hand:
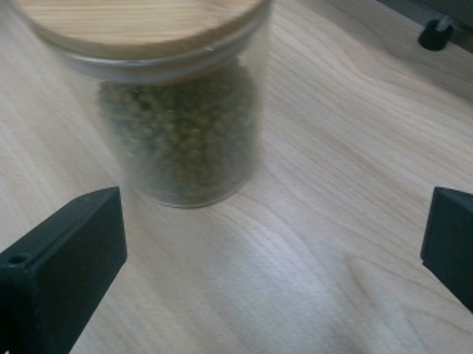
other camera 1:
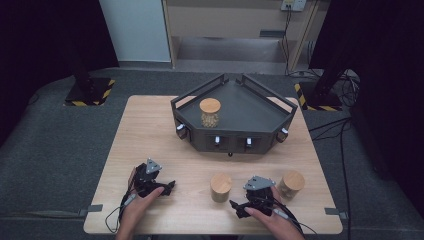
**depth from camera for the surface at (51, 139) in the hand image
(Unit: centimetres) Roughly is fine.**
17 centimetres.

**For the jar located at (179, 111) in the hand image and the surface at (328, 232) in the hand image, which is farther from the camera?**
The surface at (328, 232) in the hand image.

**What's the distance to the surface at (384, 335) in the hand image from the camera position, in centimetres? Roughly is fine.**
12 centimetres.

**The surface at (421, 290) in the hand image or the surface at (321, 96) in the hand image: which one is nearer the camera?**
The surface at (421, 290) in the hand image.

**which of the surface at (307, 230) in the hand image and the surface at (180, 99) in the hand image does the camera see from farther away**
The surface at (307, 230) in the hand image.

